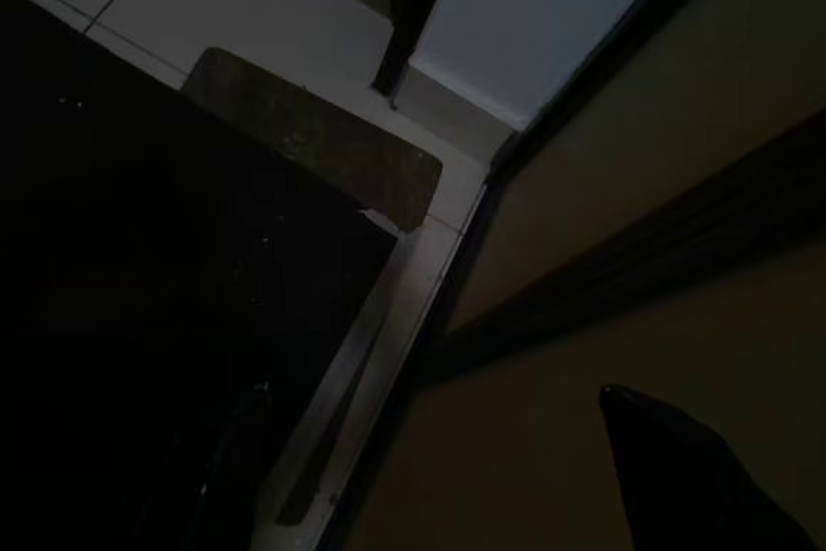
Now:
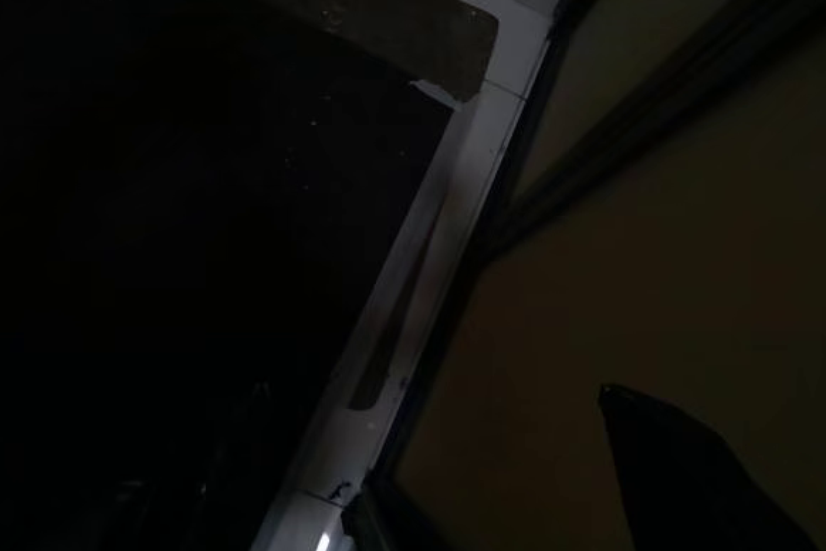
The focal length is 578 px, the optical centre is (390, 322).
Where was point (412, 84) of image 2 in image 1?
[361, 212]
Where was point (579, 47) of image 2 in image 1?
[512, 200]
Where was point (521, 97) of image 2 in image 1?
[459, 232]
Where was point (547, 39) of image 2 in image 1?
[484, 183]
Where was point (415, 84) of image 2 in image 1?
[364, 212]
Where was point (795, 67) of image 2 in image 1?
[680, 299]
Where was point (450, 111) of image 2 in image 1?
[394, 239]
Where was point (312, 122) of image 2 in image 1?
[265, 239]
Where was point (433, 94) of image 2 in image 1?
[379, 223]
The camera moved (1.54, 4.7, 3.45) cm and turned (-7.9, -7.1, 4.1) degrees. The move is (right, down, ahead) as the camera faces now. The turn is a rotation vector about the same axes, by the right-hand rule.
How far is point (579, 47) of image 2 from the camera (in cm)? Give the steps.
Match in image 1: (512, 200)
Lens distortion: small
Without the rotation = (512, 200) rotated by (7.9, 7.1, -4.1) degrees = (583, 96)
Shift in y = 96 − 47 = 49 px
Pixels from centre = 96 − 322 = -226 px
Depth = (focal length × move down − pixels from centre × move ahead) / shift = (578 × 4.7 − (-226) × 3.45) / 49 = (2716.6 − (-779.7)) / 49 = 3496.3 / 49 = 71.4 cm
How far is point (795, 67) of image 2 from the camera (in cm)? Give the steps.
Match in image 1: (680, 299)
Lens distortion: small
Without the rotation = (680, 299) rotated by (7.9, 7.1, -4.1) degrees = (777, 188)
Shift in y = 188 − 67 = 121 px
Pixels from centre = 188 − 322 = -134 px
Depth = (focal length × move down − pixels from centre × move ahead) / shift = (578 × 4.7 − (-134) × 3.45) / 121 = (2716.6 − (-462.3)) / 121 = 3178.9 / 121 = 26.3 cm
